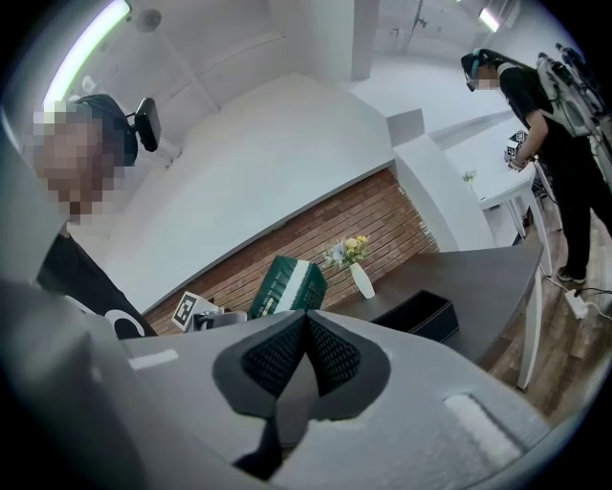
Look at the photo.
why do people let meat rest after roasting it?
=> resting helps the meat hold onto its juices when it's sliced.
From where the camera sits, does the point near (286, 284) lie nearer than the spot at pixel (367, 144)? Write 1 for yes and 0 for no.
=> 1
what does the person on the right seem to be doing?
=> they seem to be working with a handheld device over a white table, maybe recording a handling task.
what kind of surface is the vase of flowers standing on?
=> a dark grey table
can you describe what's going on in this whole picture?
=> it's a tilted fisheye view from a gripper in a white room with a strip of brick wall. a green box with a white stripe, a vase of flowers and a black open box are on a dark table. two people wearing gear on their heads are in view, one close on the left and one standing at a white table on the right.
